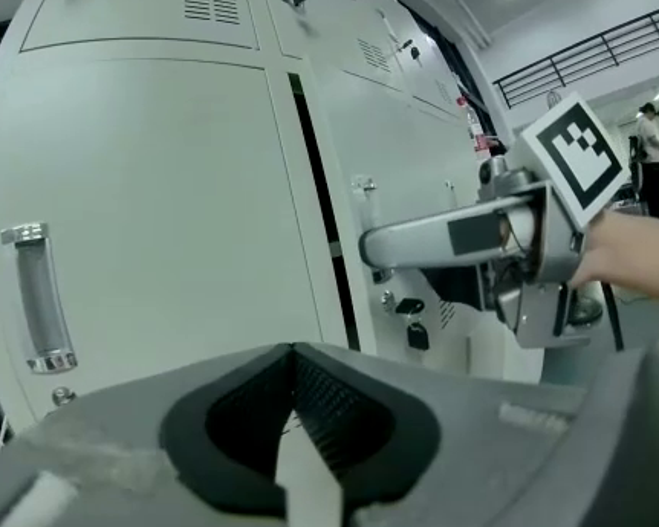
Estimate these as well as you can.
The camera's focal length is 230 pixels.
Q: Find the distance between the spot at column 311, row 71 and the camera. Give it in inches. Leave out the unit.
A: 8.9
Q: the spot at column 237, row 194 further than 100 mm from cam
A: yes
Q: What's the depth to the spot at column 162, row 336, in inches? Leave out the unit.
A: 5.5
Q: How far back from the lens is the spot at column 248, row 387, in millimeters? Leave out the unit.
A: 75
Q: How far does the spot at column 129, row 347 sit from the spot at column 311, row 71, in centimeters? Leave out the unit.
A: 34.1
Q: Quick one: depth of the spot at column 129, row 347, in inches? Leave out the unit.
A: 4.9
